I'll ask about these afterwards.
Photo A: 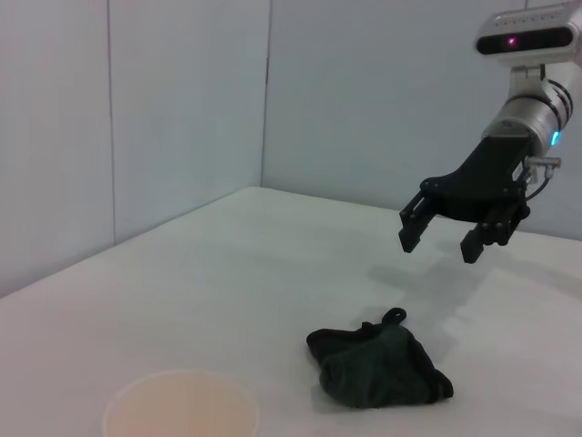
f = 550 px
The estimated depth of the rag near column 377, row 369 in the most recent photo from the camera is 17 inches.
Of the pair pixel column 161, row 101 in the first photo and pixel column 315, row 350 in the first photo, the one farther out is pixel column 161, row 101 in the first photo.
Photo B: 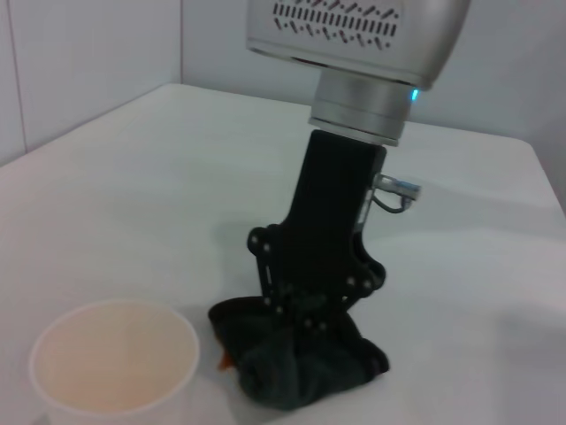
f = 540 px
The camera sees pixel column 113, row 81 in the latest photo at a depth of 30 inches.
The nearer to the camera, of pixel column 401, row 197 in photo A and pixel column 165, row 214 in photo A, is pixel column 165, row 214 in photo A.
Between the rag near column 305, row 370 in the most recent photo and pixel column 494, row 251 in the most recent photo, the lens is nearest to the rag near column 305, row 370 in the most recent photo.
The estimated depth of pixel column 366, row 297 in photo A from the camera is 23 inches.
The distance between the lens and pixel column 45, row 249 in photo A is 23 inches.
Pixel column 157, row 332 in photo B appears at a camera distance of 11 inches.
